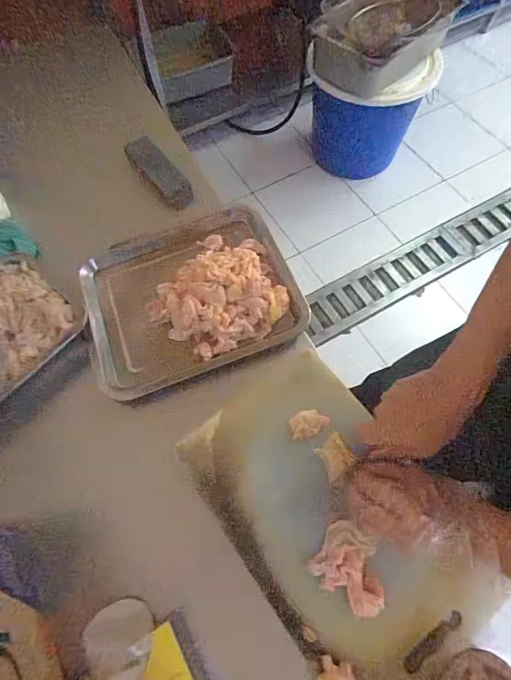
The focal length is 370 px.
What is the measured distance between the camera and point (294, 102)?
184.6 cm

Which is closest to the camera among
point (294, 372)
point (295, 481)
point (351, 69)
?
point (295, 481)

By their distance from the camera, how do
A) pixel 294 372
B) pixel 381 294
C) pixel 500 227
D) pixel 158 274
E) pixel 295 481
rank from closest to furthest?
pixel 295 481 → pixel 294 372 → pixel 158 274 → pixel 381 294 → pixel 500 227

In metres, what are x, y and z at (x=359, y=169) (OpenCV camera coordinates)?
(0.525, -0.863, 1.890)

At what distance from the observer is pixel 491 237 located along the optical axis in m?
1.590

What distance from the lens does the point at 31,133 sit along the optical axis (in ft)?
2.248

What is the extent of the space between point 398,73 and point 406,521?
151.4 centimetres

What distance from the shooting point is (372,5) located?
136.0 centimetres

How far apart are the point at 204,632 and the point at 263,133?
2.052 metres

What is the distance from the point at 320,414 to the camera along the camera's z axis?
469mm

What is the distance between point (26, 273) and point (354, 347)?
1142 millimetres

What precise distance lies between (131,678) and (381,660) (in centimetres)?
25.2

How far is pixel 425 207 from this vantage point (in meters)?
1.749

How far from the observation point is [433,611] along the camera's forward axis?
39.0 cm

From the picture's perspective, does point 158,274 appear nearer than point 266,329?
No

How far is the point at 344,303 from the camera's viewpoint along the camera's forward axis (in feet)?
4.853

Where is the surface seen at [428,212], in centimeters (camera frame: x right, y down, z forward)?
(80.4, -59.3, 174.1)

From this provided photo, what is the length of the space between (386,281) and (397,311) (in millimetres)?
151

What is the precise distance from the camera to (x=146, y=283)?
22.89 inches

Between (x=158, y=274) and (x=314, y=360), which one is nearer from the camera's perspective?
(x=314, y=360)

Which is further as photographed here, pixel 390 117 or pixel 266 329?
pixel 390 117

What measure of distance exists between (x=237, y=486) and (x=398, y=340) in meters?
1.146

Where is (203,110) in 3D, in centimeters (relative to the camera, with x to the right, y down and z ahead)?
(-23.5, -104.5, 170.1)
